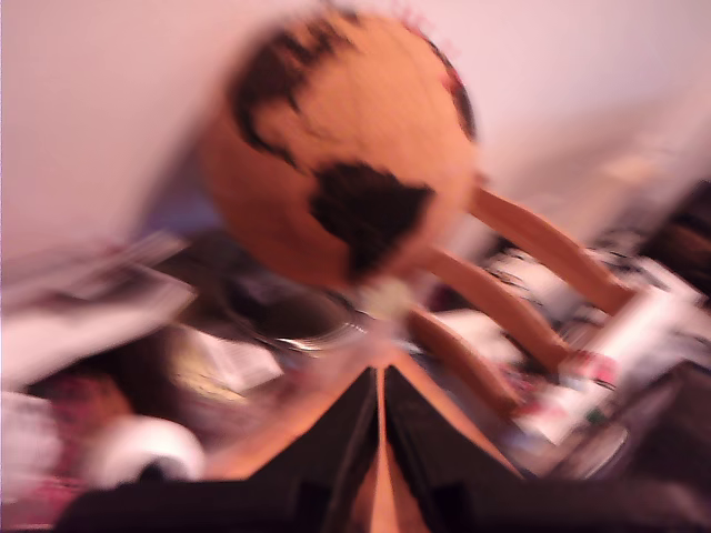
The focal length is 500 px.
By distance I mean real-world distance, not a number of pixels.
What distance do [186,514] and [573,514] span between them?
4.1 centimetres

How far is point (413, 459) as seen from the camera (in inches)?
3.38

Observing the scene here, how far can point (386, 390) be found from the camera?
11.6 centimetres

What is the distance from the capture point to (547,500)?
0.054 m

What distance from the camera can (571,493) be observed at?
0.055 m

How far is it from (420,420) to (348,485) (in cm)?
2.1

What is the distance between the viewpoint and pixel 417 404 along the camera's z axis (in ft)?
0.350

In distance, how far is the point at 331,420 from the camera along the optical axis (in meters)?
0.100

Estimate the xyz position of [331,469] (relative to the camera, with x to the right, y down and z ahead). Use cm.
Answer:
(-0.5, 3.3, 8.2)

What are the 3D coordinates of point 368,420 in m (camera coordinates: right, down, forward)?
(0.002, 0.032, 0.103)

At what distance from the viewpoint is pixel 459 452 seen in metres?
0.086

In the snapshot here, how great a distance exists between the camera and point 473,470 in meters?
0.080

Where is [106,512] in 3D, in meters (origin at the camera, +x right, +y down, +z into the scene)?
(-0.028, 0.027, 0.055)

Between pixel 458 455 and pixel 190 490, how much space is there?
4.6cm

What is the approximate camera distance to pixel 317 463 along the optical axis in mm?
84
